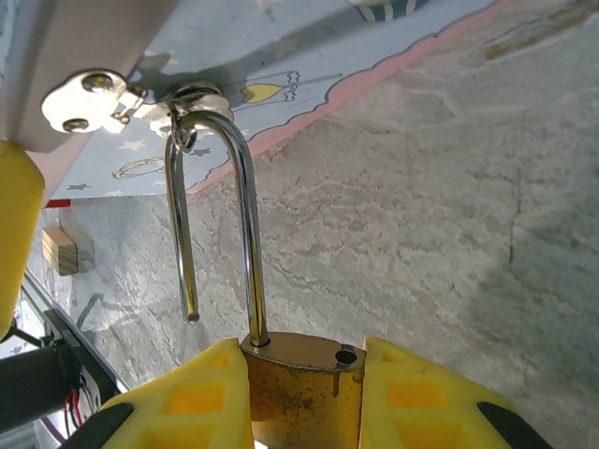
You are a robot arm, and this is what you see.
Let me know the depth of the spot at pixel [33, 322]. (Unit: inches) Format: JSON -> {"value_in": 20.2}
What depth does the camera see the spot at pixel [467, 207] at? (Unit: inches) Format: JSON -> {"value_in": 3.3}
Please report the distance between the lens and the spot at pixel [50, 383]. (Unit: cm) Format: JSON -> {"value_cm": 32.7}
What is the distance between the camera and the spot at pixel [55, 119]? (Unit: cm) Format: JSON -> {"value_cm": 7.0}
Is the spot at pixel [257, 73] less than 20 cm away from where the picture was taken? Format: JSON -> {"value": true}
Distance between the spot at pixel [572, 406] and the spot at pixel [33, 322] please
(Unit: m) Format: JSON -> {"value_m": 0.627}
